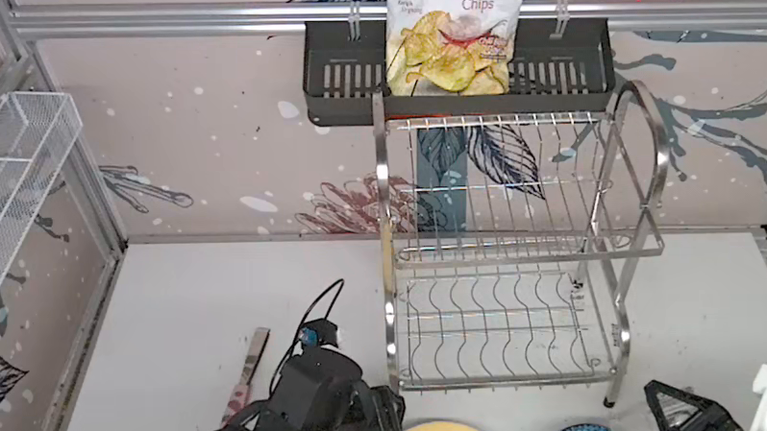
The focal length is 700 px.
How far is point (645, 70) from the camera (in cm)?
104.1
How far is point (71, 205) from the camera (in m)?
1.17
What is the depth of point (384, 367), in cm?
91.5
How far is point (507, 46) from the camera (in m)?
0.89
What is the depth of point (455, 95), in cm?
89.2
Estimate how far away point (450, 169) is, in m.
1.18
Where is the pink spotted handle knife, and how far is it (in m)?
(257, 346), 1.077 m
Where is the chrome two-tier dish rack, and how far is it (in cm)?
(514, 268), 111.9 cm
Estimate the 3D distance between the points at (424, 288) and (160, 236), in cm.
51.8
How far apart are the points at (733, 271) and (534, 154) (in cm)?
40.4
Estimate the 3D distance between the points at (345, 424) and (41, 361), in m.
0.69
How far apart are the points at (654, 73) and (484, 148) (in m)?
0.28
